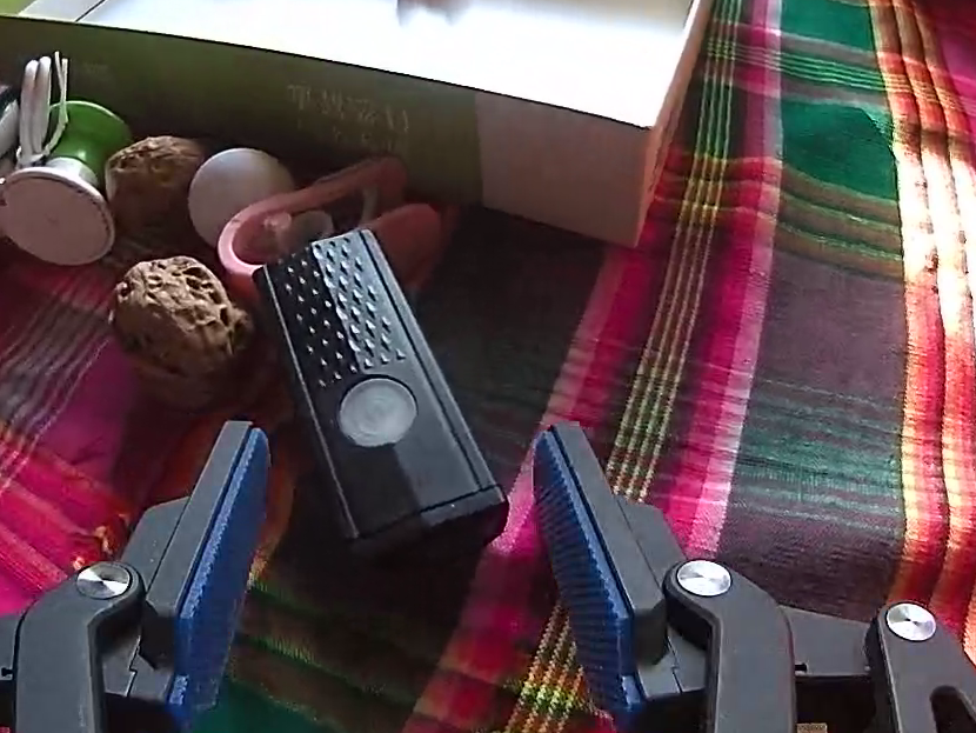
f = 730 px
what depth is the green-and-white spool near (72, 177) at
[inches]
6.4 inches
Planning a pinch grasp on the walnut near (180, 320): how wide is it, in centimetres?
2.4 centimetres
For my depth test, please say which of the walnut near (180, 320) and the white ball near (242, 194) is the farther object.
the white ball
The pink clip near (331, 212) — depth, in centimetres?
16.2 centimetres
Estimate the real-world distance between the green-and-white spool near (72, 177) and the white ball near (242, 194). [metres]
0.043 metres
